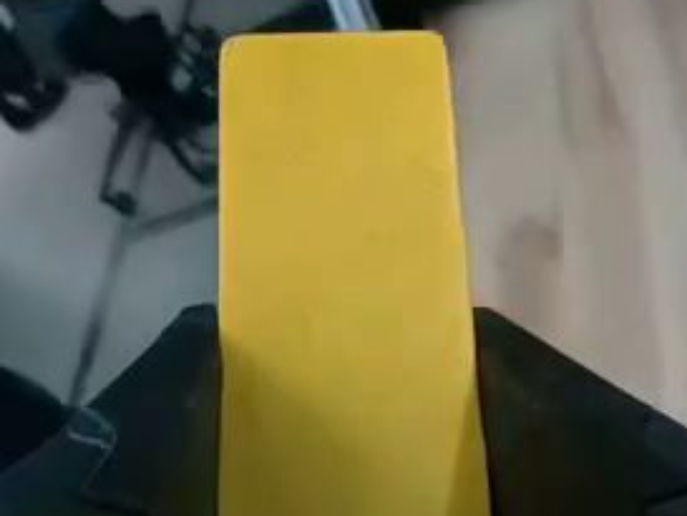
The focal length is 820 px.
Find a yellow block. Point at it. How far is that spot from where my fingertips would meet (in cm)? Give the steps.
Where the fingertips would meet: pixel (356, 350), depth ~ 10.9 cm
Yellow block: pixel (351, 429), depth ~ 8.8 cm
Forward = object depth - fingertip depth = 8.8 - 10.9 = -2.1 cm
Right of the fingertips ~ -0.3 cm
Down from the fingertips ~ 0.5 cm
Straight-line distance = sqrt(forward**2 + right**2 + down**2) = sqrt((-2.1)**2 + (-0.3)**2 + 0.5**2) = 2.2 cm
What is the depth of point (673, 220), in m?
0.384
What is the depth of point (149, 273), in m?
2.286
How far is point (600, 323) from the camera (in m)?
0.384
